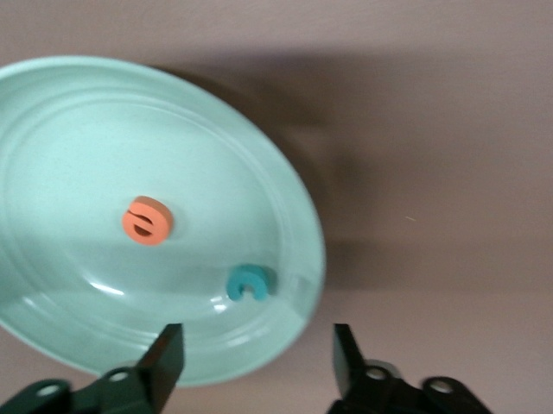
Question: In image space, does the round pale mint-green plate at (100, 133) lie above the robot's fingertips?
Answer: Yes.

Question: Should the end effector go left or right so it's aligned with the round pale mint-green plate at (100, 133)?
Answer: Left, as far as I can tell.

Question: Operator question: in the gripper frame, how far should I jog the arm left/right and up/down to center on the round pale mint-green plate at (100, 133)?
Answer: You'd move 77 mm left and 100 mm up.

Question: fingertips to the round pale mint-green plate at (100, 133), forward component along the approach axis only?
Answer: 7 mm more.

